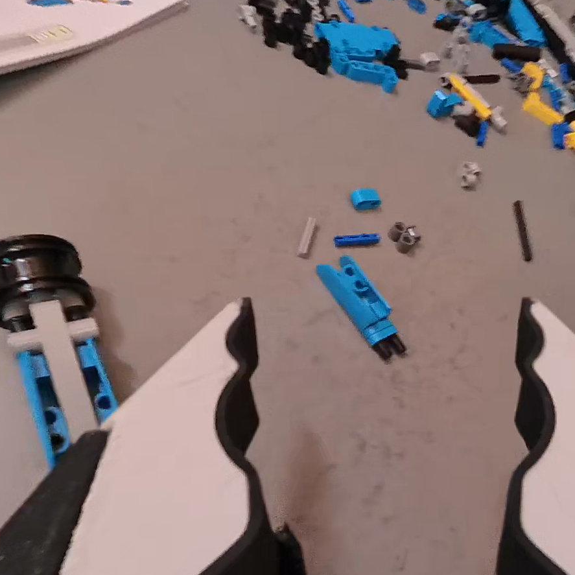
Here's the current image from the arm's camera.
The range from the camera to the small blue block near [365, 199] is 27.8 centimetres.
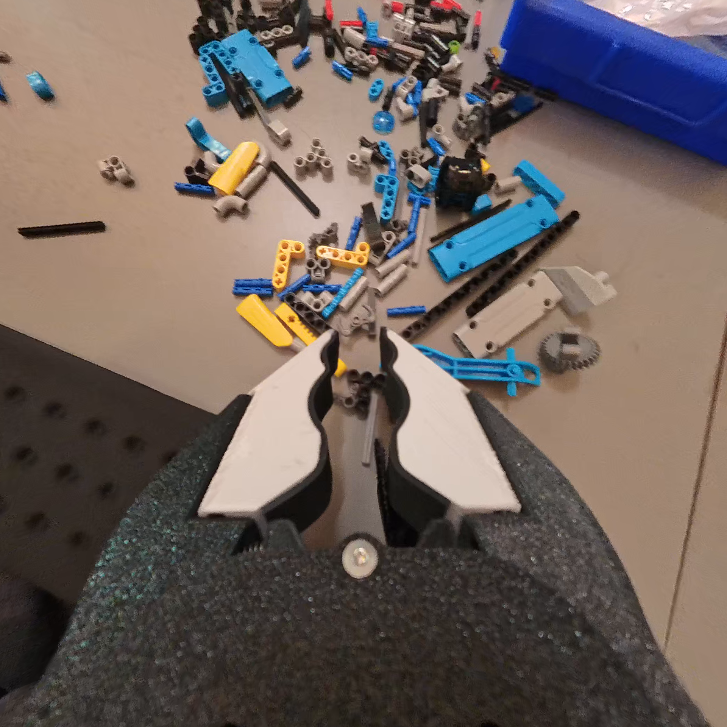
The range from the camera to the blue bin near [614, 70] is 18.9 centimetres.
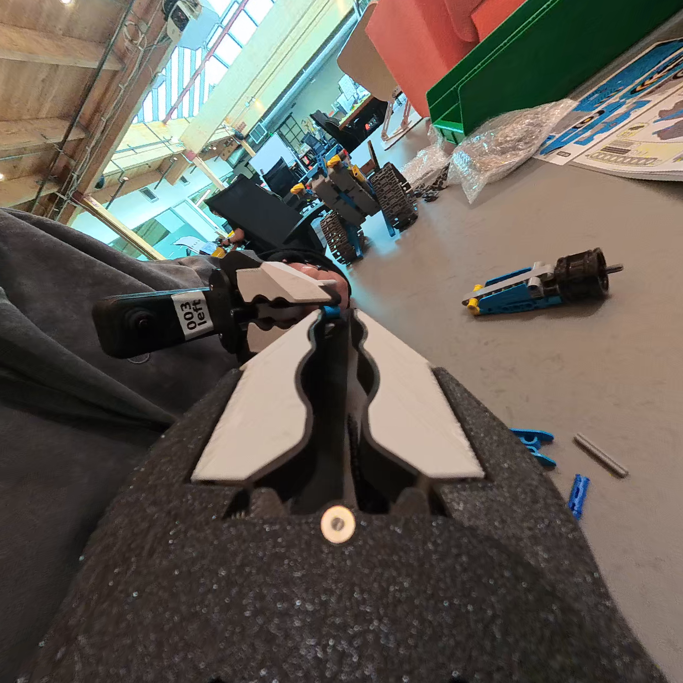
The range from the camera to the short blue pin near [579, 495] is 13.1 centimetres.
